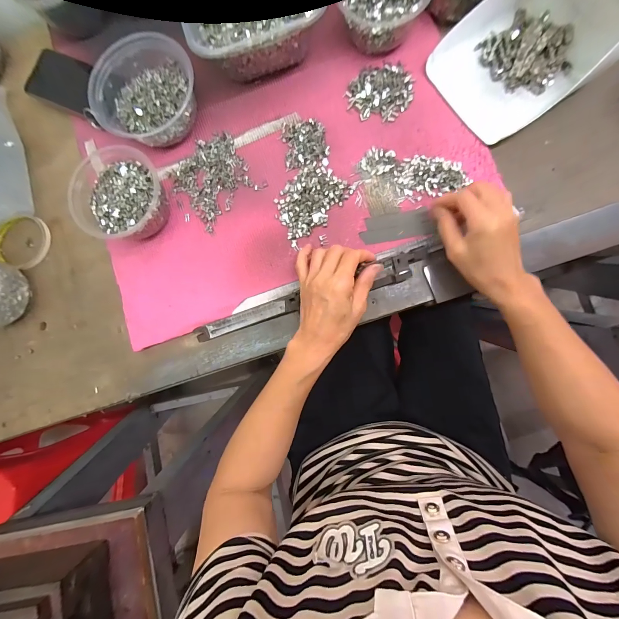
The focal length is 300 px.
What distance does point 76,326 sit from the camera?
0.42 m

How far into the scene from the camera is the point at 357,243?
38.8 cm

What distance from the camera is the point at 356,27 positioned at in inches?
14.44

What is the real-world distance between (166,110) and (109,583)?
2.150ft

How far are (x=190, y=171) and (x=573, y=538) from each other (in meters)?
0.56

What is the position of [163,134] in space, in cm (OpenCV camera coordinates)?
(-19.4, -23.2, 39.5)

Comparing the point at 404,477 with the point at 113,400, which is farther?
the point at 113,400

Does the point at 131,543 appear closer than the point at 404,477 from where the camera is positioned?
No

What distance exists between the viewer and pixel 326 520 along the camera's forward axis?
0.28 m

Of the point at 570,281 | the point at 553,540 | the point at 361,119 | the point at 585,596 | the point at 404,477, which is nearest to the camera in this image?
the point at 585,596

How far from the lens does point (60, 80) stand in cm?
50.4

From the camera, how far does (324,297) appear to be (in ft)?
1.05

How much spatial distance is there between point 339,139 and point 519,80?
0.765ft

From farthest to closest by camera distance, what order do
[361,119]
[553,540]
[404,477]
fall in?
[361,119] > [404,477] > [553,540]

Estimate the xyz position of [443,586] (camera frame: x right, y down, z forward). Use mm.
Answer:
(90, 187, 201)

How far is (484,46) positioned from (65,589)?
85.3 cm

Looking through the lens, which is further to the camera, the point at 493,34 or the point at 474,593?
the point at 493,34

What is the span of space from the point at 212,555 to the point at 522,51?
64.5cm

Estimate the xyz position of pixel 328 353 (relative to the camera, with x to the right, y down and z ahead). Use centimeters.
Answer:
(2.1, 4.9, 33.0)

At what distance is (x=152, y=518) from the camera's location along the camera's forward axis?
0.46m

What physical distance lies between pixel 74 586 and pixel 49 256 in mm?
436

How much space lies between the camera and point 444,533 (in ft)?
0.80

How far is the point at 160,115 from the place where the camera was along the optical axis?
1.286 ft
